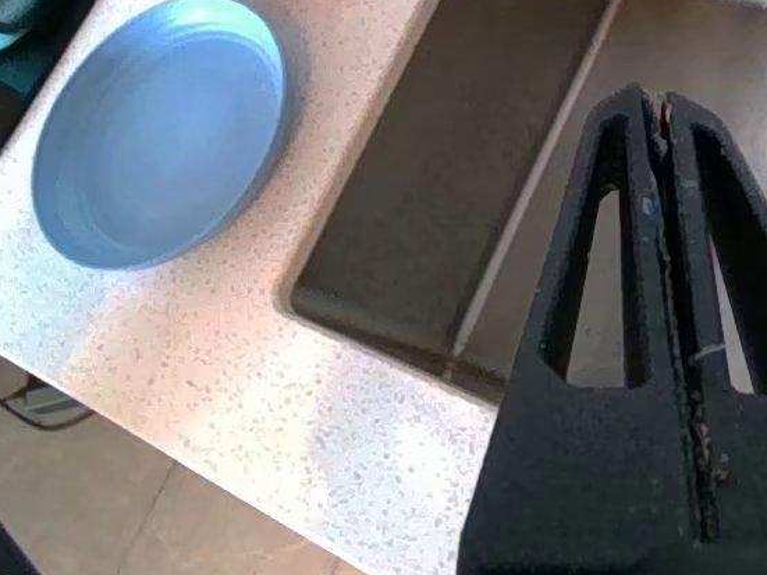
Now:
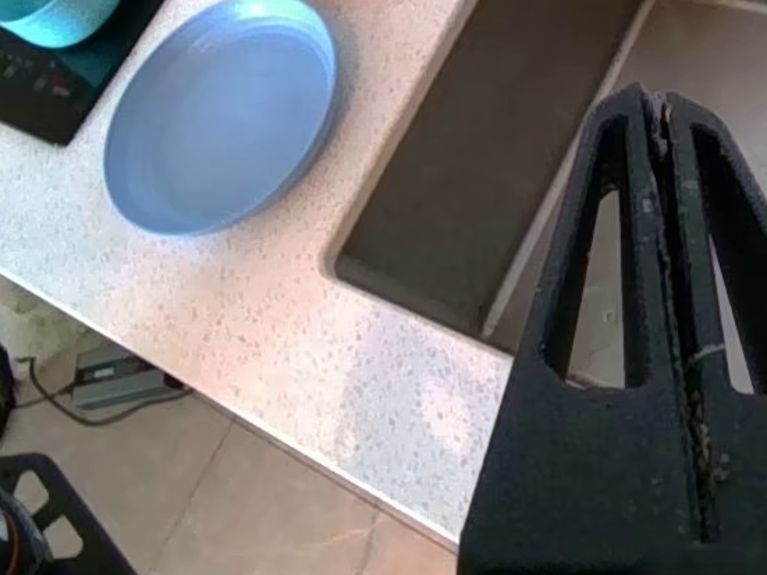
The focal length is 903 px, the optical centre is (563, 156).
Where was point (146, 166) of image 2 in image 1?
[79, 190]
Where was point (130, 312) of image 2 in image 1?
[66, 353]
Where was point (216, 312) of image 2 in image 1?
[161, 353]
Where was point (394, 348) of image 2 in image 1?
[358, 393]
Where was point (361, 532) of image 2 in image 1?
hidden
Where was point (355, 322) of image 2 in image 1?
[314, 364]
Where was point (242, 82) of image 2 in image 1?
[183, 94]
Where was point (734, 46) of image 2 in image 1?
[712, 40]
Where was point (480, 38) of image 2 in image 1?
[443, 42]
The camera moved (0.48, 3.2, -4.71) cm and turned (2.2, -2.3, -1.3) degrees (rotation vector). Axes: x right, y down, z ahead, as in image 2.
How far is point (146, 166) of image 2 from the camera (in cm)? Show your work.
In image 1: (79, 190)
Lens distortion: small
Corrected for the turn = (79, 190) rotated by (-2.2, 2.3, 1.3) degrees = (123, 213)
Parallax in y = 213 - 166 = 47 px
Pixels from centre = 213 - 156 = 57 px
Depth = (focal length × move down - pixels from centre × move ahead) / parallax = (903 × 3.2 - 57 × (-4.71)) / 47 = (2889.6 - (-268.47)) / 47 = 3158.07 / 47 = 67.2 cm
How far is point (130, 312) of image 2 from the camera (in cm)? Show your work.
In image 1: (66, 353)
Lens distortion: small
Corrected for the turn = (66, 353) rotated by (-2.2, 2.3, 1.3) degrees = (103, 374)
Parallax in y = 374 - 312 = 62 px
Pixels from centre = 374 - 156 = 218 px
Depth = (focal length × move down - pixels from centre × move ahead) / parallax = (903 × 3.2 - 218 × (-4.71)) / 62 = (2889.6 - (-1026.78)) / 62 = 3916.38 / 62 = 63.2 cm
